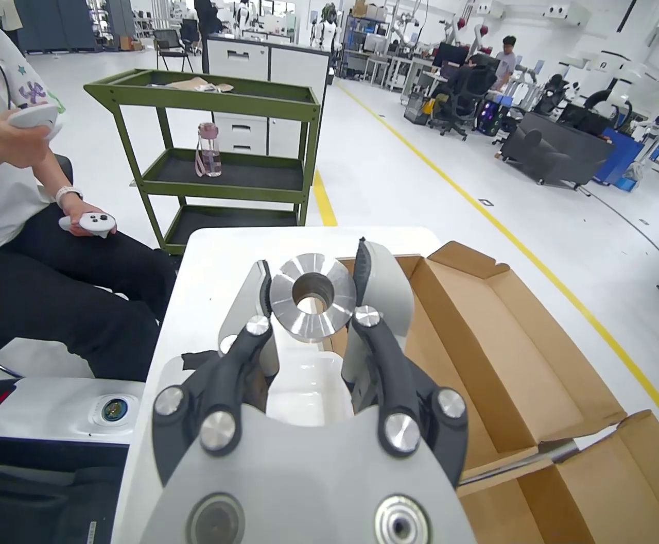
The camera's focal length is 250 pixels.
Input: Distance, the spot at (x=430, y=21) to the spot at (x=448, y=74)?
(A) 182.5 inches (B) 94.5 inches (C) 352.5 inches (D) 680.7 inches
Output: (B)
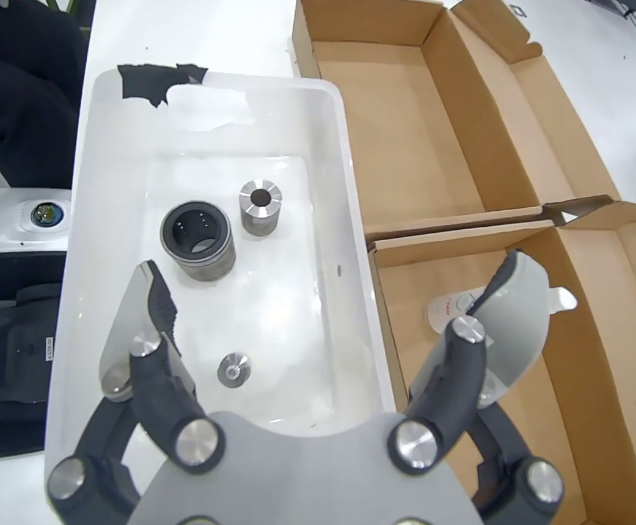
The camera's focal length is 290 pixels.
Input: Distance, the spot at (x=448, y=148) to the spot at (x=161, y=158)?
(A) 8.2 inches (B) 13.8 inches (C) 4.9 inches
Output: (B)
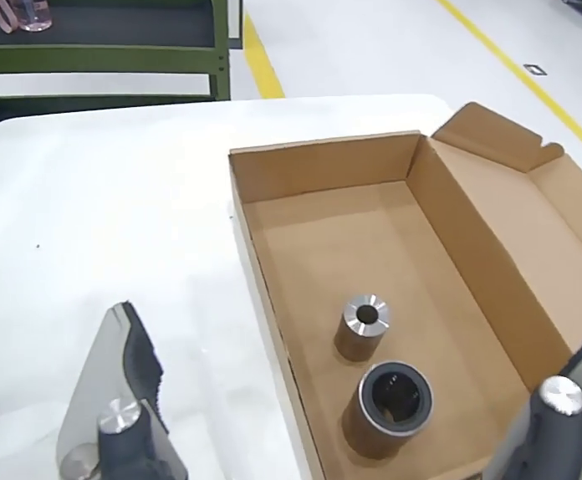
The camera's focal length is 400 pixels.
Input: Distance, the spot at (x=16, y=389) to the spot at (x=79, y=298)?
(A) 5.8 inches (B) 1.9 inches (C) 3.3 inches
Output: (C)
